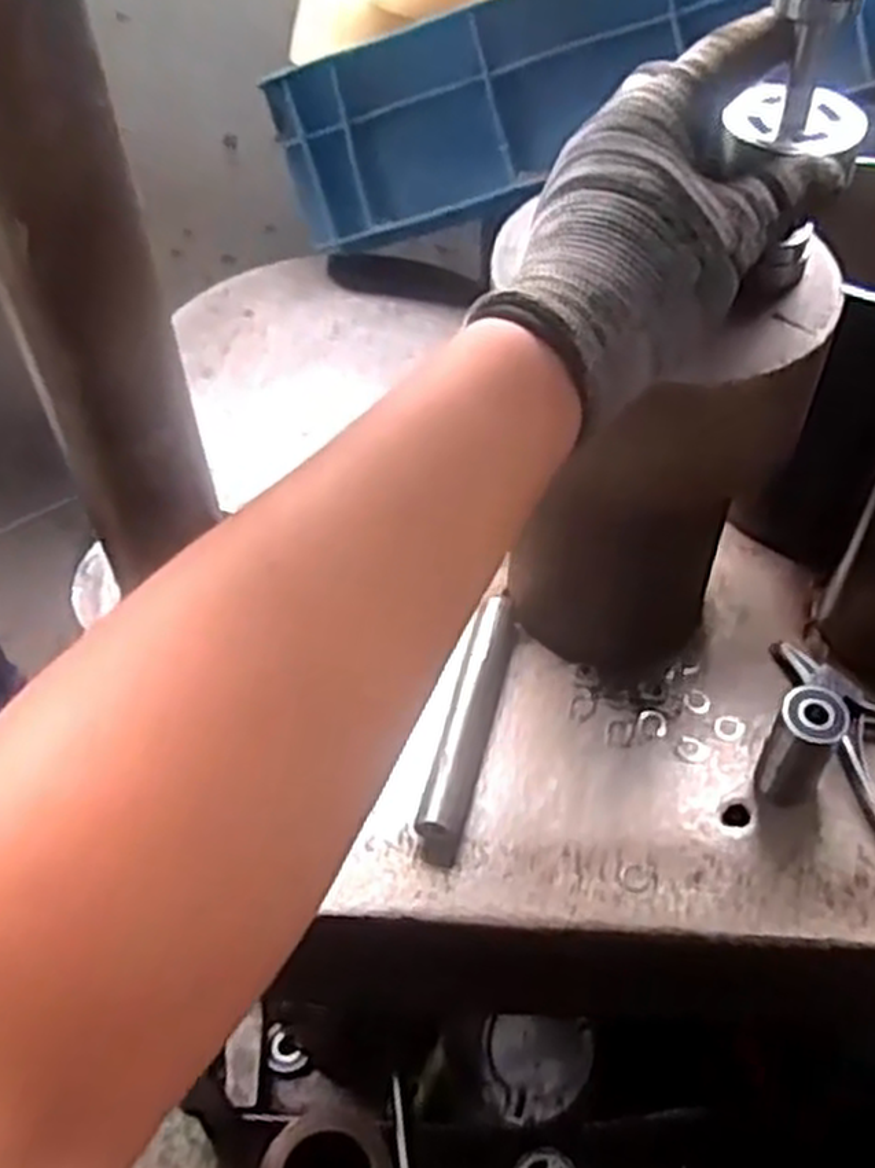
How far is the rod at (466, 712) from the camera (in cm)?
55.3
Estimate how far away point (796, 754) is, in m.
0.510
